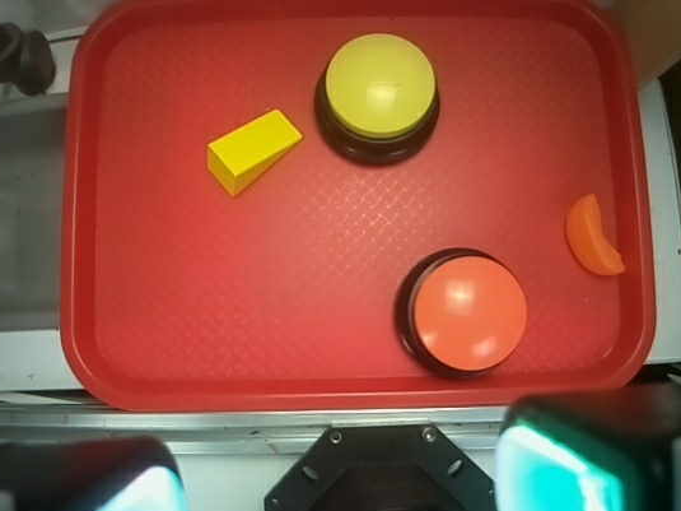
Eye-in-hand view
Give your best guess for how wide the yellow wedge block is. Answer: 3.3 centimeters
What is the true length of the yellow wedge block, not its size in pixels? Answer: 6.3 centimeters
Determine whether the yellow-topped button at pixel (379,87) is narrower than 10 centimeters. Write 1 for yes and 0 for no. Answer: 1
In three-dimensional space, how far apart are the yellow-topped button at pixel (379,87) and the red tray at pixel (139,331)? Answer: 22.3 centimeters
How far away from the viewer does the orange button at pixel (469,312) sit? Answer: 25.2 centimeters
